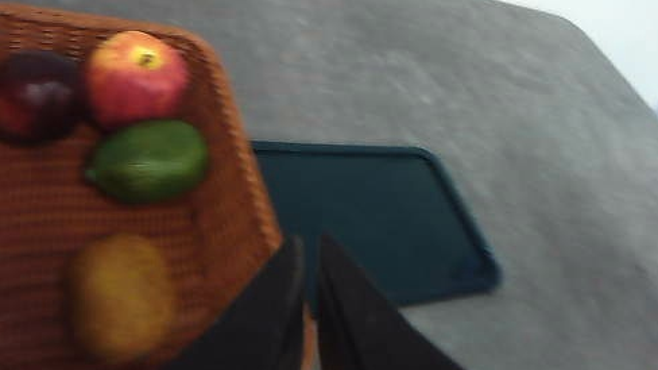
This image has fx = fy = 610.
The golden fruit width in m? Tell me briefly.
0.056 m, roughly.
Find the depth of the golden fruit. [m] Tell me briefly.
Its depth is about 0.327 m.
